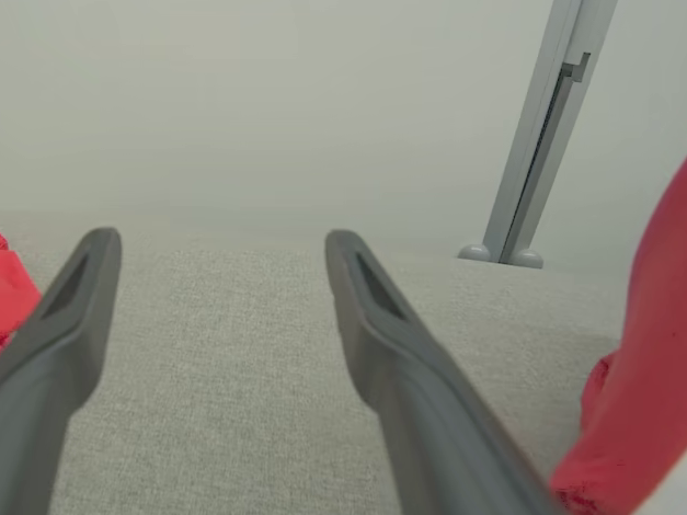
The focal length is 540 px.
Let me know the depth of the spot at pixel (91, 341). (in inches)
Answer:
3.2in.
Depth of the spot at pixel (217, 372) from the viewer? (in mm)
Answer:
290mm.
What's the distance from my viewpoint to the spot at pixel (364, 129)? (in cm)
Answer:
68.6cm.
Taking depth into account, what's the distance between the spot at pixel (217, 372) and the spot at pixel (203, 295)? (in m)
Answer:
0.075m.
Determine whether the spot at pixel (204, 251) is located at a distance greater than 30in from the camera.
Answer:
No.
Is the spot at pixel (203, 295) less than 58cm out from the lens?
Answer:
Yes.
